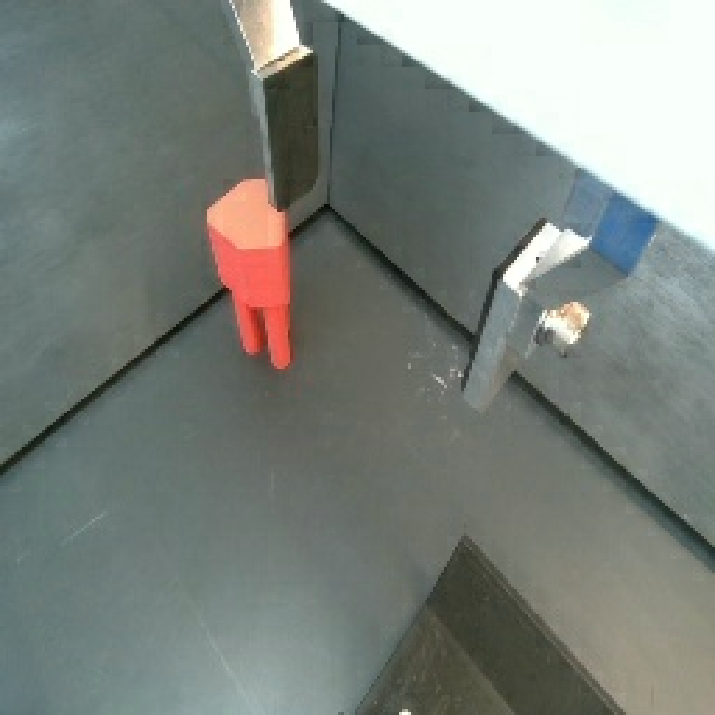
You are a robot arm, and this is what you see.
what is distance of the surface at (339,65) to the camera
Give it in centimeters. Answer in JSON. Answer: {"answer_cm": 42.4}
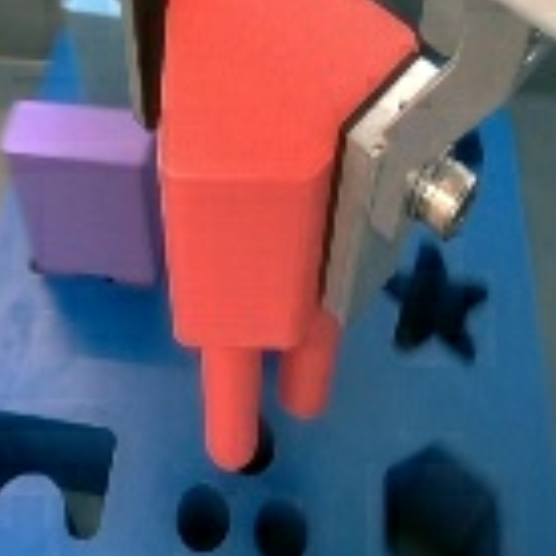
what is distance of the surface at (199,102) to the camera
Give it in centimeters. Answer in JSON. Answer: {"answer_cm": 11.5}
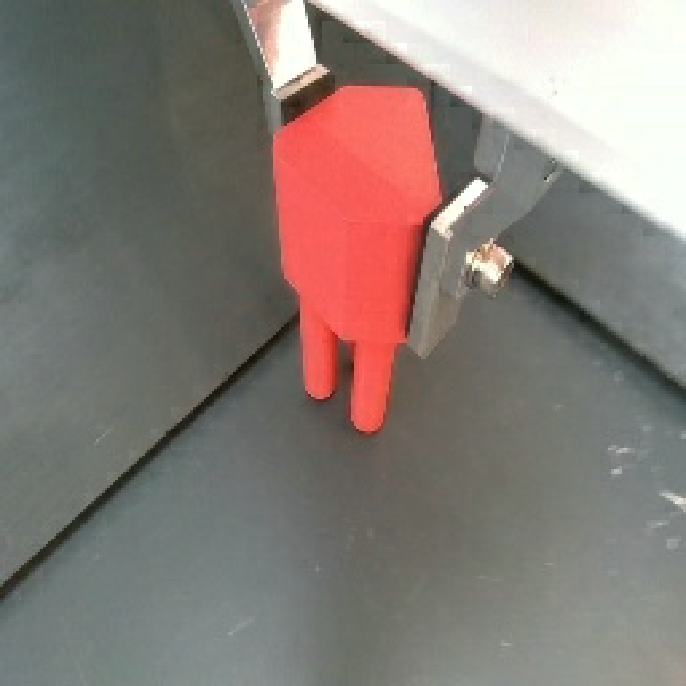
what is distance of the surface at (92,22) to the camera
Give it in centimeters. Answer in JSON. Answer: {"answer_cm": 17.2}
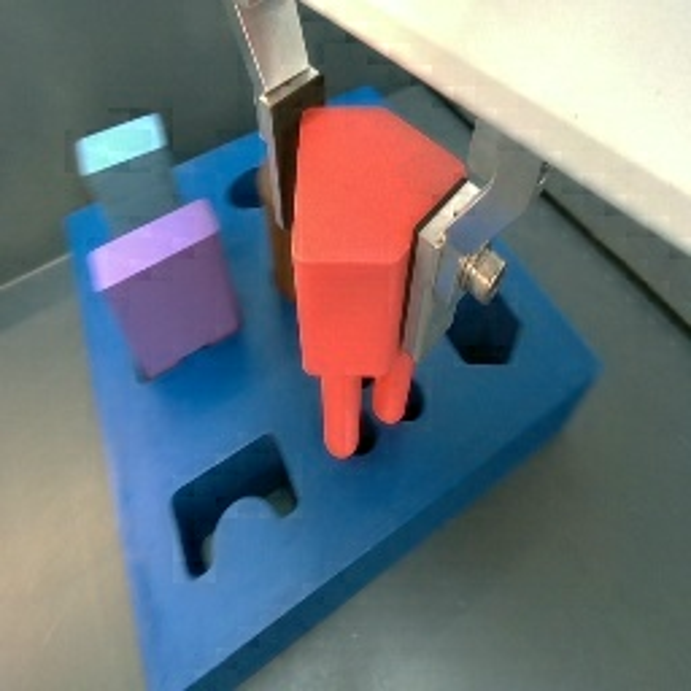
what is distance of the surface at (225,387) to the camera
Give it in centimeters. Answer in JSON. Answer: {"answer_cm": 20.9}
